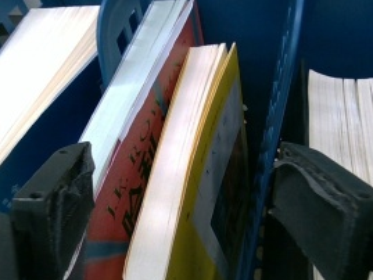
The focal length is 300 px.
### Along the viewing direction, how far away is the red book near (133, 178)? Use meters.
The camera is 0.139 m from the red book near (133, 178).

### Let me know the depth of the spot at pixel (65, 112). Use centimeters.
Roughly 15.4 cm.

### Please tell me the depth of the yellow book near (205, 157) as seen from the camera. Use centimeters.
Around 15.7 cm.

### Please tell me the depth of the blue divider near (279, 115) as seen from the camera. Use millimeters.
137 mm from the camera.

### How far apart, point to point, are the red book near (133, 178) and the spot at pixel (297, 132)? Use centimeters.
~9.0 cm

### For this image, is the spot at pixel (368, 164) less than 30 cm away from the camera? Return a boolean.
true

